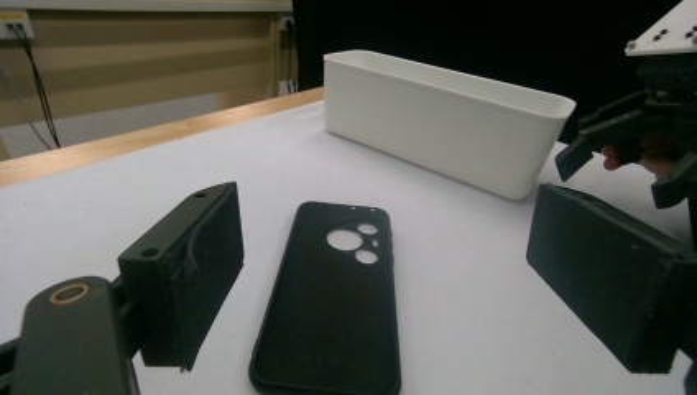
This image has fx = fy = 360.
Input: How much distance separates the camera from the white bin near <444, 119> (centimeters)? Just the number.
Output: 37.0
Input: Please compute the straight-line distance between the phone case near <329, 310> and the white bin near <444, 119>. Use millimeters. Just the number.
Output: 238
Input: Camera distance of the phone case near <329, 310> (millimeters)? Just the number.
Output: 225
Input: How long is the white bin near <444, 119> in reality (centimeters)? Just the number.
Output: 25.8
